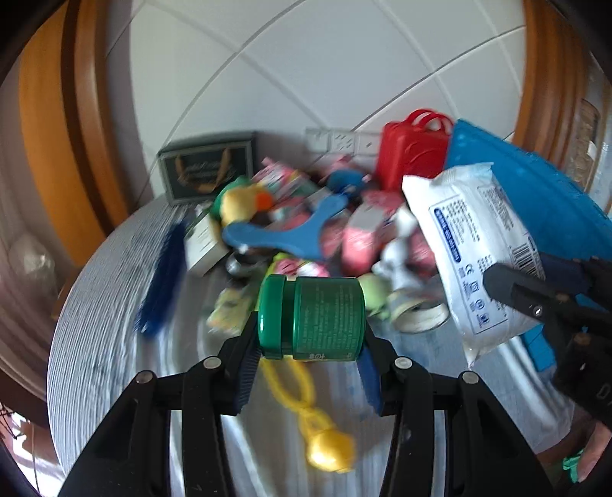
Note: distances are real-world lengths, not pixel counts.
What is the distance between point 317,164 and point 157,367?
2.322 feet

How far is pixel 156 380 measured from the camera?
0.213ft

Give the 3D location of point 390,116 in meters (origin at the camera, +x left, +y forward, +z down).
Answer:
(-0.272, 0.629, -0.464)

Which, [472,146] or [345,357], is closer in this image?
[345,357]

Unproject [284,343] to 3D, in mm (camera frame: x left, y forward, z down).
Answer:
(10, 96, 37)

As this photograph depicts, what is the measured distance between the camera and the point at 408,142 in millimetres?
543

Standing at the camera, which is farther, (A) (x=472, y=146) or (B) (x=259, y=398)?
(A) (x=472, y=146)

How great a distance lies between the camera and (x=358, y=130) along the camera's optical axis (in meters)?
0.66

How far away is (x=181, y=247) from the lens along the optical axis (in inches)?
18.32

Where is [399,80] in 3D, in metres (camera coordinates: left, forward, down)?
(-0.292, 0.543, -0.563)

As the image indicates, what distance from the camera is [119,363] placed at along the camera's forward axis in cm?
28.1

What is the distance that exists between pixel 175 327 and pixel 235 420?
183 millimetres

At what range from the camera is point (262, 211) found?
19.15 inches

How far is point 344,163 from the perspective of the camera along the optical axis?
0.70 meters

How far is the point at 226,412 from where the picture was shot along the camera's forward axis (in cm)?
6.4

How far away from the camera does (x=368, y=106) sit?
60.8 centimetres

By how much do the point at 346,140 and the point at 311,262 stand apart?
0.49m

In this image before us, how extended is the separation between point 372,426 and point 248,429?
6.55 inches

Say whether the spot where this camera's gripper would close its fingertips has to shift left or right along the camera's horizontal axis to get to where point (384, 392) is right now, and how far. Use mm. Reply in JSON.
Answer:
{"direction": "right", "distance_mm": 26}

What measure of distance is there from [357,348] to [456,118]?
0.92 metres

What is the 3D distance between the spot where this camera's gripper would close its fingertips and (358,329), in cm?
4.2

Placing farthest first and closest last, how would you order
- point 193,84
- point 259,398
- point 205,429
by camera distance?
1. point 193,84
2. point 259,398
3. point 205,429

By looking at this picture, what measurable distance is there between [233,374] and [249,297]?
327mm

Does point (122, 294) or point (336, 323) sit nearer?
point (336, 323)

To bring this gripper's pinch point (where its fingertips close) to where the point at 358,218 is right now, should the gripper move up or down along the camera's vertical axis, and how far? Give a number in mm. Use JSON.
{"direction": "up", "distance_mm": 103}

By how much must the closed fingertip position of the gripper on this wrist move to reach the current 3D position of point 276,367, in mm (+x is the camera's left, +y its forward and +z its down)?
(44, 182, 122)

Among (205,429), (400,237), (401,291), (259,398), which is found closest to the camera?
(205,429)
